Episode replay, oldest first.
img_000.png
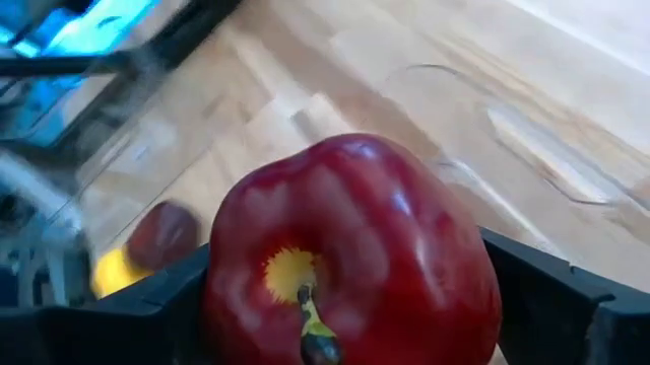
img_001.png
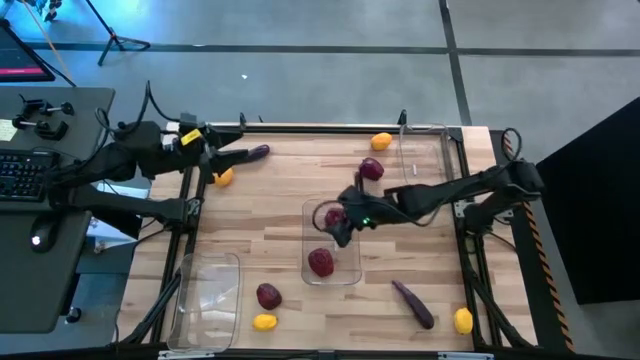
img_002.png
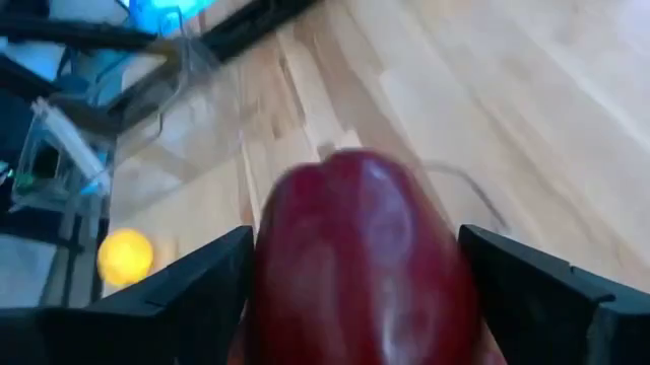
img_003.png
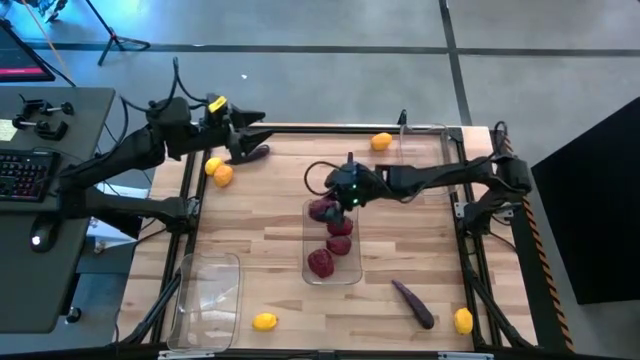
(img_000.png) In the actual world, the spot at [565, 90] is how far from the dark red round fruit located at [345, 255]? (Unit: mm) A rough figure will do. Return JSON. {"answer_mm": 271}
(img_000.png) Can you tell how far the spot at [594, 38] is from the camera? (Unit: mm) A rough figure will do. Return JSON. {"answer_mm": 254}
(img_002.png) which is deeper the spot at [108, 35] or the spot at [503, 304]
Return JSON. {"answer": "spot at [108, 35]"}
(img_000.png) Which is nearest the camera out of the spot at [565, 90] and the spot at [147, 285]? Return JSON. {"answer": "spot at [147, 285]"}
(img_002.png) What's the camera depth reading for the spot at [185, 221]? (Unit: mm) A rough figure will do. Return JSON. {"answer_mm": 387}
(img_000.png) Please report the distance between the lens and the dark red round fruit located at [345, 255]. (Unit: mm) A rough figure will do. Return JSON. {"answer_mm": 65}
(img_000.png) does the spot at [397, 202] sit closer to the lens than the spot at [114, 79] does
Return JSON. {"answer": true}
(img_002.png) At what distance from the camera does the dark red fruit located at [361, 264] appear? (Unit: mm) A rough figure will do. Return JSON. {"answer_mm": 79}
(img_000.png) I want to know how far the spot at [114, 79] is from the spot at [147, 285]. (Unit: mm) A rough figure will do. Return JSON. {"answer_mm": 571}
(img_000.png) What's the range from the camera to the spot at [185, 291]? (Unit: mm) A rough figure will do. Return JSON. {"answer_mm": 66}
